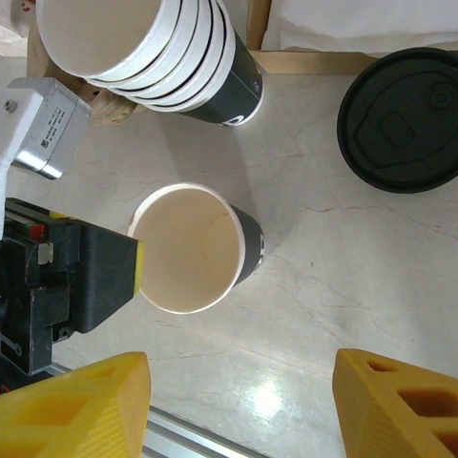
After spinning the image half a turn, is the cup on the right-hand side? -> yes
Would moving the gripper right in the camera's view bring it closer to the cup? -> no
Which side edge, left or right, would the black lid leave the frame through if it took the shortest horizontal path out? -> right
